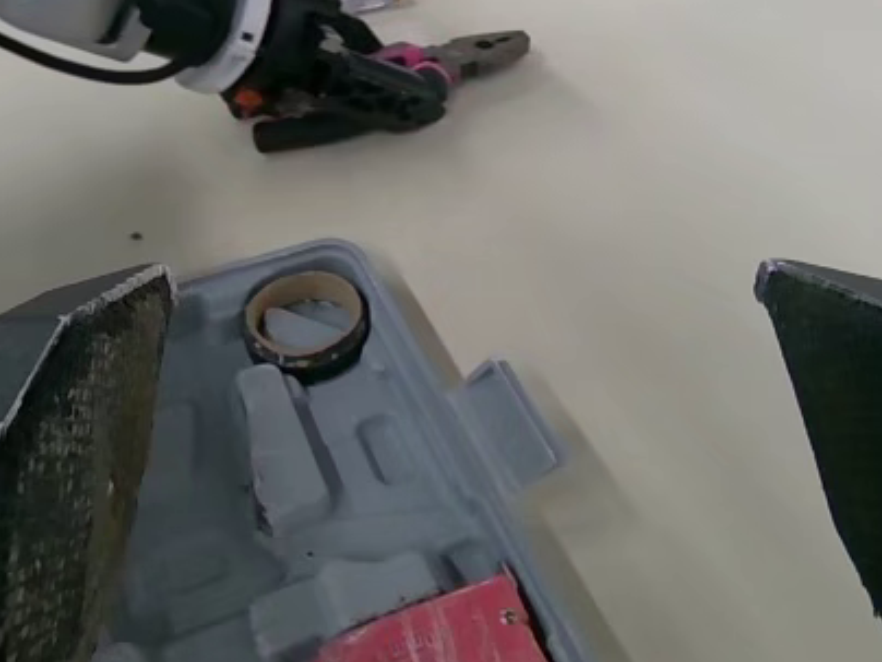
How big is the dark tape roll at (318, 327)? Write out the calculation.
True size ~ 4.2 cm
Opposite edges: (243, 327), (367, 327)
Size in the image = 367 - 243 = 124 px
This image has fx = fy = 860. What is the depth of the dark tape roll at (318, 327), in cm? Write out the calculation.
Distance from the camera = focal length * true size / size in the image = 860 * 4.2 / 124 = 29.1 cm
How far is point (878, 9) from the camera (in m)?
0.508
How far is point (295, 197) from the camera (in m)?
0.363
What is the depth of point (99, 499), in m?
0.075
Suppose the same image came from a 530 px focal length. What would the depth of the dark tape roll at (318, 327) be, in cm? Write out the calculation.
Distance from the camera = focal length * true size / size in the image = 530 * 4.2 / 124 = 18.0 cm
